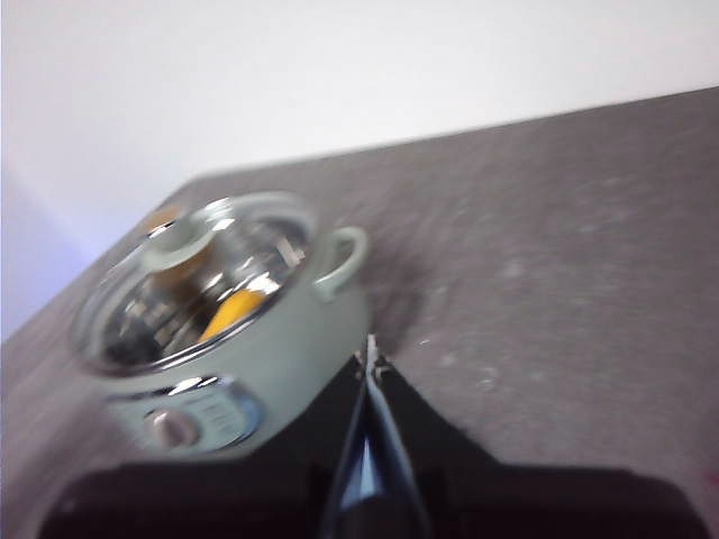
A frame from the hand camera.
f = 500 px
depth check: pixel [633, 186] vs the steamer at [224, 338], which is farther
Pixel [633, 186].
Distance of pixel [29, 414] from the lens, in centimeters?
61.8 cm.
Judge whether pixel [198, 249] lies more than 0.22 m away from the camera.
Yes.
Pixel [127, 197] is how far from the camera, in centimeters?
124.3 cm.
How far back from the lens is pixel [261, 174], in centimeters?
97.6 cm.
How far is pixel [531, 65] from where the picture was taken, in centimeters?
69.5 cm.
